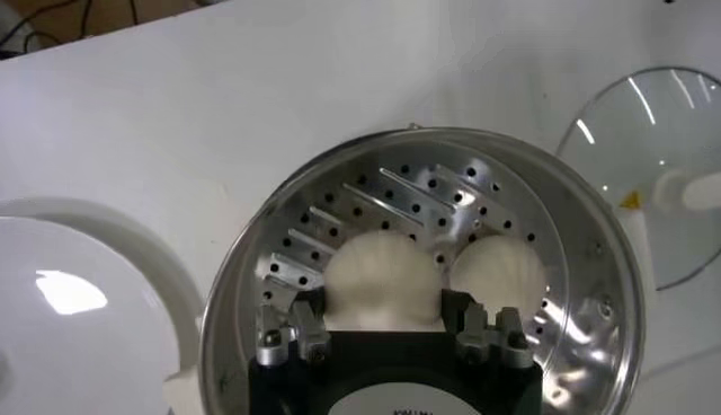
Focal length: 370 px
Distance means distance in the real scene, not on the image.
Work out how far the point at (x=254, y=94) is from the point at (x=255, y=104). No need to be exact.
0.01m.
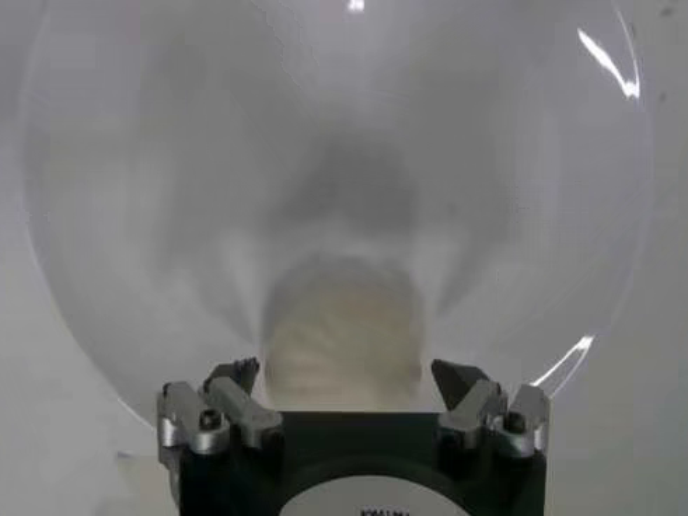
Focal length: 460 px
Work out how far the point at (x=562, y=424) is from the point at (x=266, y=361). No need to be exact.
0.20m.
